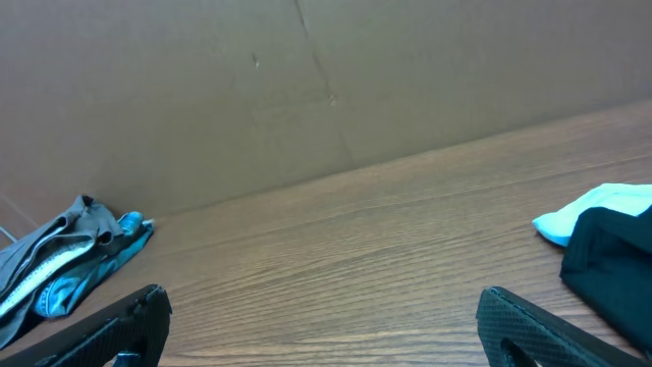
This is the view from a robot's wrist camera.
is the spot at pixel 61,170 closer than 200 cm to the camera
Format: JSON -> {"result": true}
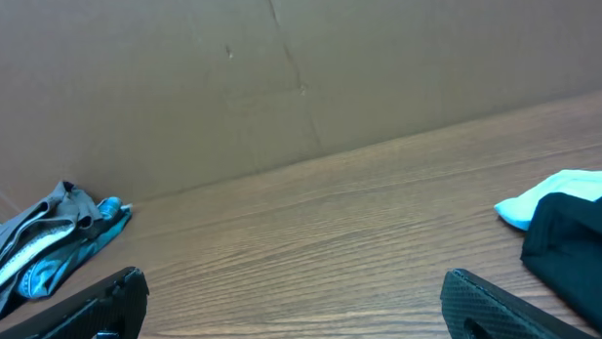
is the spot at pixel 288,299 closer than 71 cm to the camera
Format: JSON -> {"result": true}
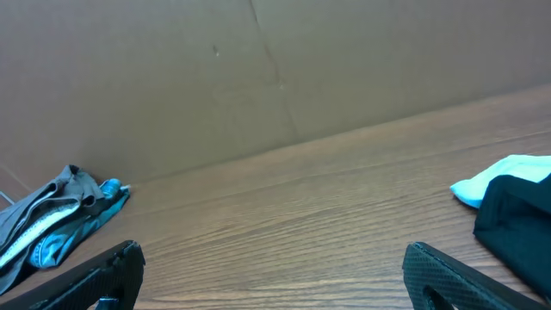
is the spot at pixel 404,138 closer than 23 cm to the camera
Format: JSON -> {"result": false}
